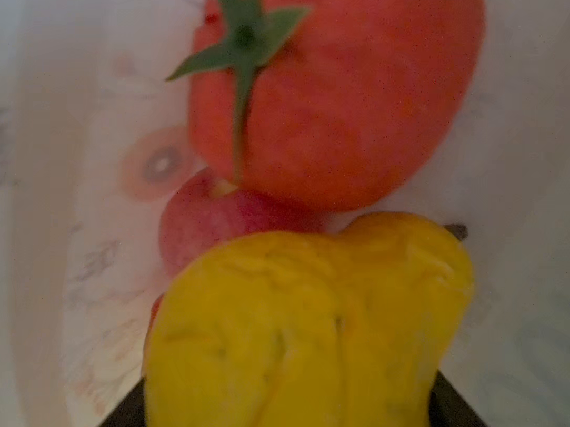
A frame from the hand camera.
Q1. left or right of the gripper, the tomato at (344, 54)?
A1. Right

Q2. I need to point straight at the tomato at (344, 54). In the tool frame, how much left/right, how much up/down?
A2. Right: 0.5 inches, then up: 3.0 inches

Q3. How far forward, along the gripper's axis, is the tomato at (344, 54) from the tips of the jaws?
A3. 0.6 inches

